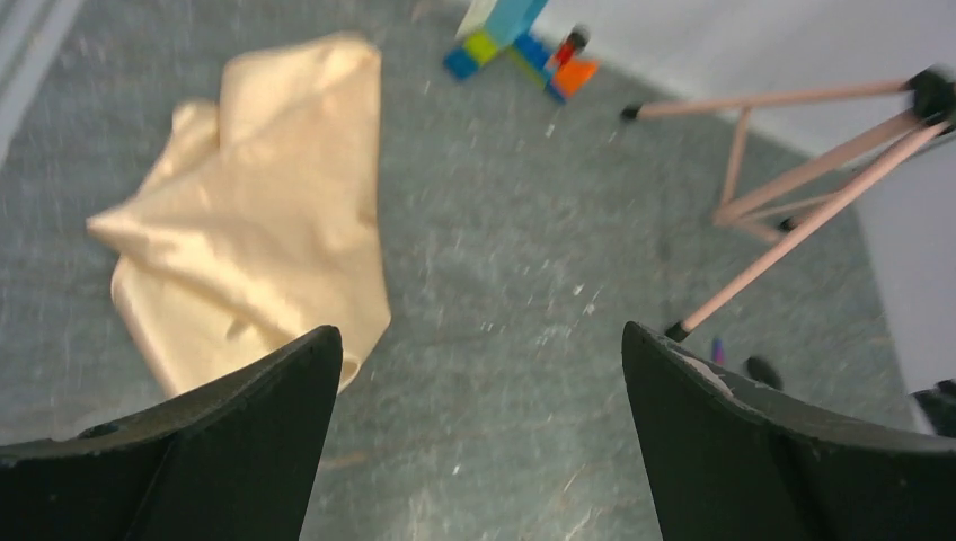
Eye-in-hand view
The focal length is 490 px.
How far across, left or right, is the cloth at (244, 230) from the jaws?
186 millimetres left
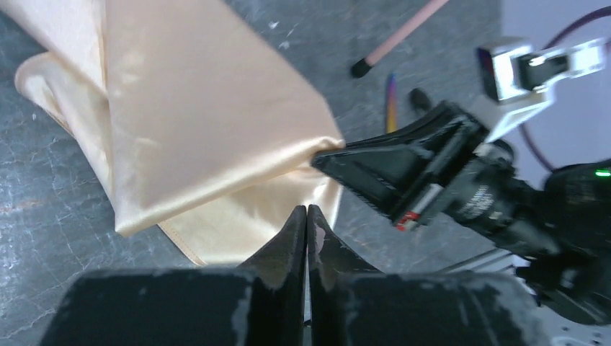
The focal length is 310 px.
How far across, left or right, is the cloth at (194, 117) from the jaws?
92 millimetres left
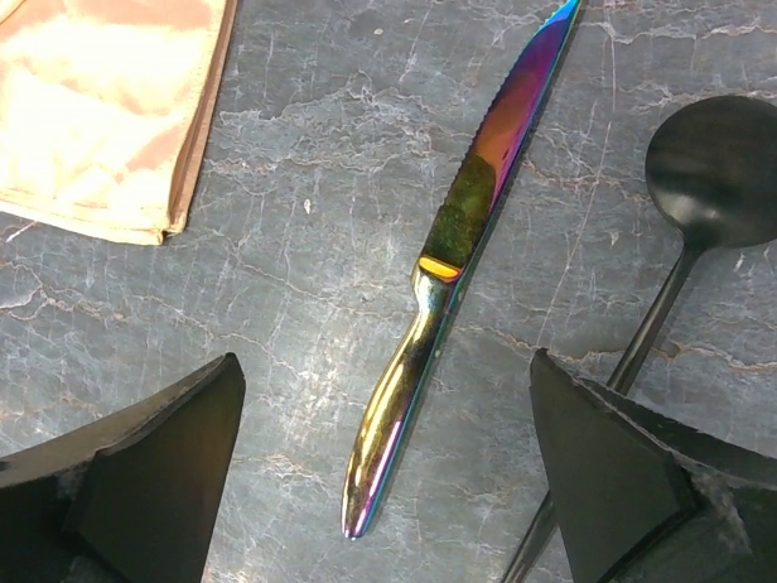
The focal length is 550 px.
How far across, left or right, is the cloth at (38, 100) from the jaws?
175 millimetres left
